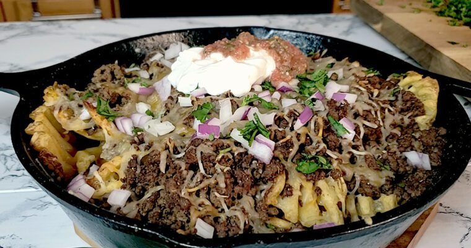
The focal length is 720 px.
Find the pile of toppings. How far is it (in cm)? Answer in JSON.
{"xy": [246, 141], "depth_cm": 41.9}
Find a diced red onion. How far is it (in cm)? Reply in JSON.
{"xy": [418, 159], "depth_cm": 43.8}
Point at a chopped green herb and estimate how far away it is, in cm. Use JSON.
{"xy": [261, 100], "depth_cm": 45.9}
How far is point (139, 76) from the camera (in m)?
0.526
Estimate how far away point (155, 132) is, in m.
0.441
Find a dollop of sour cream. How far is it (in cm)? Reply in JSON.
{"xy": [220, 72], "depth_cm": 47.0}
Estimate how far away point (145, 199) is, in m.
0.404
